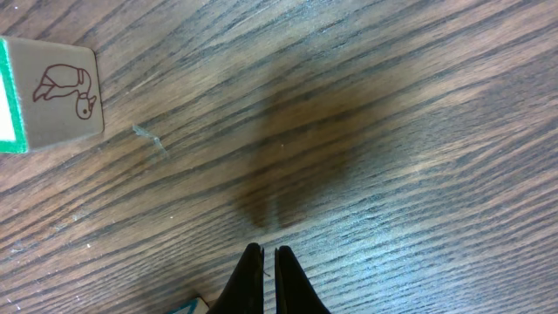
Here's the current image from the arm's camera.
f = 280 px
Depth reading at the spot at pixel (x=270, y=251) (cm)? 11.3 centimetres.
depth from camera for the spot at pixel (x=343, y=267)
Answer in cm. The camera is 11.2 centimetres from the spot at pixel (x=343, y=267).
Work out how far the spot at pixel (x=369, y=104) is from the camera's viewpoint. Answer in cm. It's roughly 9.4 centimetres from the lens.
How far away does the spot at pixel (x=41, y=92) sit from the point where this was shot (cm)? It's 7.8 centimetres away.
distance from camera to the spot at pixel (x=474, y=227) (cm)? Roughly 10.3 centimetres.
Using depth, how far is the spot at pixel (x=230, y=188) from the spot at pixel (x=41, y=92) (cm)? Around 6.4 centimetres, point to point.
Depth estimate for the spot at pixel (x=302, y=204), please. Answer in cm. Roughly 10.6 centimetres from the viewpoint.
